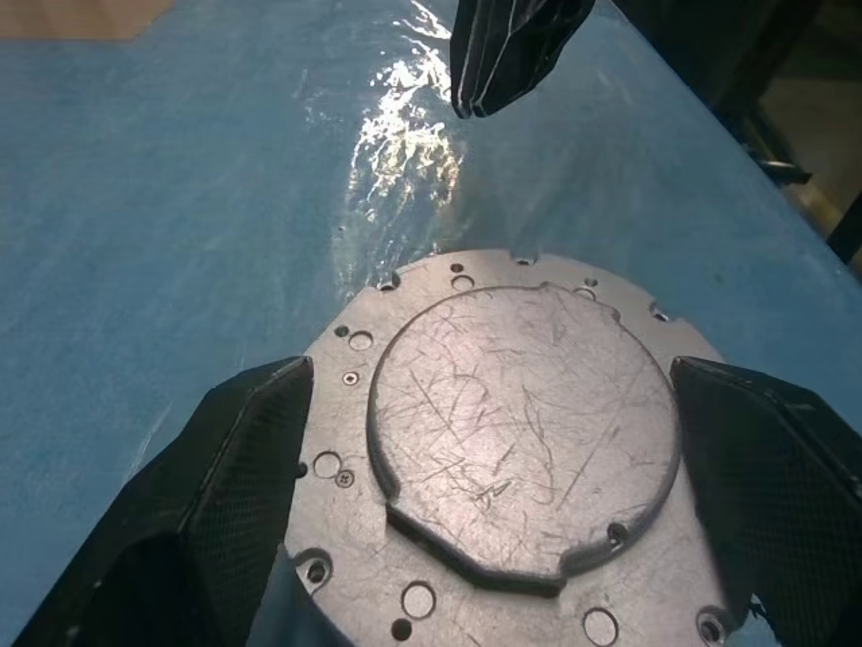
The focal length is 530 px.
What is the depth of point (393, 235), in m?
0.199
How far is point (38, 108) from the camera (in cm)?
25.6
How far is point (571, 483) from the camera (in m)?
0.087
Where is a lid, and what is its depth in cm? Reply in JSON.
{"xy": [525, 430], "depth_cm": 9.3}
